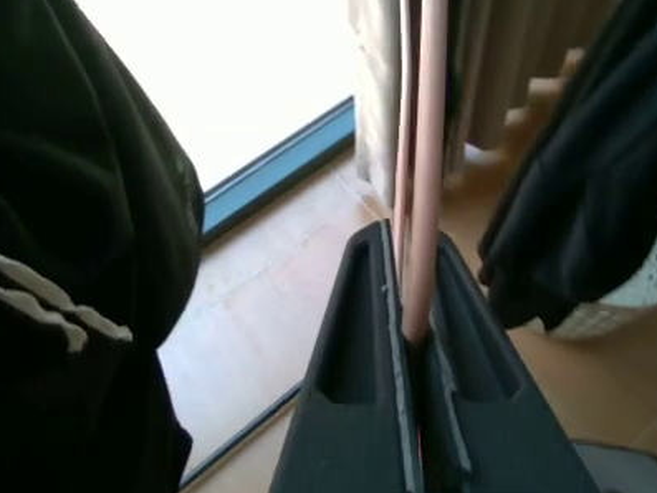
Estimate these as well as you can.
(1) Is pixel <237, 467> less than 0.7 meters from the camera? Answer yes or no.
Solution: no
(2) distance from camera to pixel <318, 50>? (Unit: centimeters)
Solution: 138.6 centimeters
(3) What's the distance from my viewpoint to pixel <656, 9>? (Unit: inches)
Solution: 14.5 inches
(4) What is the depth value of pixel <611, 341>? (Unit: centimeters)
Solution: 116.5 centimeters
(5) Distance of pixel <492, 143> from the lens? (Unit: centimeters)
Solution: 139.3 centimeters
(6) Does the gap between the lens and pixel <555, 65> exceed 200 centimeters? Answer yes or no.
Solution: no
